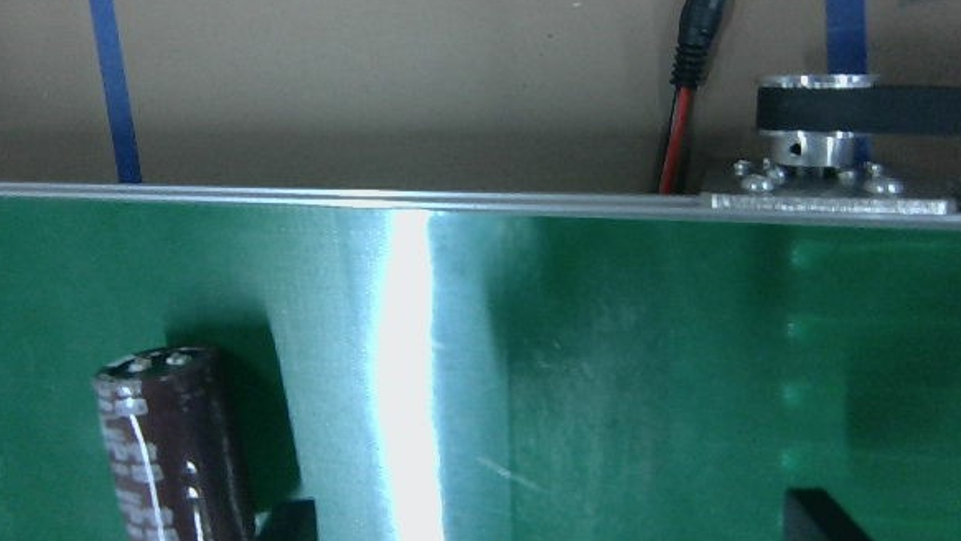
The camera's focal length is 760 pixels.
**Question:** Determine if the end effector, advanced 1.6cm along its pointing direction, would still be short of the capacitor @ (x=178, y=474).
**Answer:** yes

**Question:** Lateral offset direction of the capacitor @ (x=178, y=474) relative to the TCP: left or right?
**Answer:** The capacitor @ (x=178, y=474)? left.

